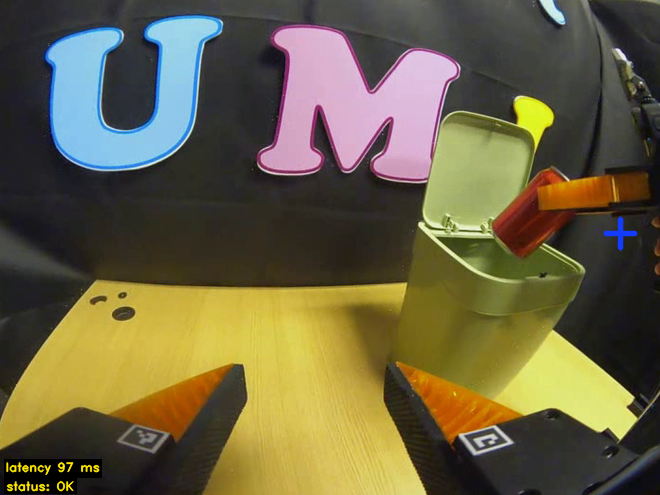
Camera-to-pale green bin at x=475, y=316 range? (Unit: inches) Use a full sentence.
The pale green bin at x=475, y=316 lies at roughly 11.4 inches from the camera.
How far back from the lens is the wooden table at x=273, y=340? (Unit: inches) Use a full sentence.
The picture puts the wooden table at x=273, y=340 at a depth of 21.1 inches.
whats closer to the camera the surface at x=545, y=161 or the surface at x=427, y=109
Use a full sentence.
In the comparison between the surface at x=545, y=161 and the surface at x=427, y=109, the closer to the camera is the surface at x=427, y=109.
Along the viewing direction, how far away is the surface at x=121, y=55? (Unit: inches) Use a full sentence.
The surface at x=121, y=55 has a depth from the camera of 11.5 inches.
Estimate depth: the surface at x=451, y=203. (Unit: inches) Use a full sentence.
The camera is separated from the surface at x=451, y=203 by 16.8 inches.
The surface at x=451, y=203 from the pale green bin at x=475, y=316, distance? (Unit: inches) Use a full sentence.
Measured point to point, the surface at x=451, y=203 and the pale green bin at x=475, y=316 are 8.3 inches apart.
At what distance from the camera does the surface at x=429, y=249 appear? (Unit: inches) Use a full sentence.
In camera coordinates, the surface at x=429, y=249 has a depth of 14.8 inches.
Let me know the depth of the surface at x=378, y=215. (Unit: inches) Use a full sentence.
The distance between the lens and the surface at x=378, y=215 is 23.5 inches.
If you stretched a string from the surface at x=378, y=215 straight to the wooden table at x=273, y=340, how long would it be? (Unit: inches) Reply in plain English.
Straight-line distance, the surface at x=378, y=215 to the wooden table at x=273, y=340: 13.5 inches.
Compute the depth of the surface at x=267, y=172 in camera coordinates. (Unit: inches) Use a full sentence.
Judging by eye, the surface at x=267, y=172 is 19.5 inches from the camera.
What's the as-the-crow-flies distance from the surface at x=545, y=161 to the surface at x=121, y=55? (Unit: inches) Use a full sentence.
Going straight from the surface at x=545, y=161 to the surface at x=121, y=55 covers 36.3 inches.
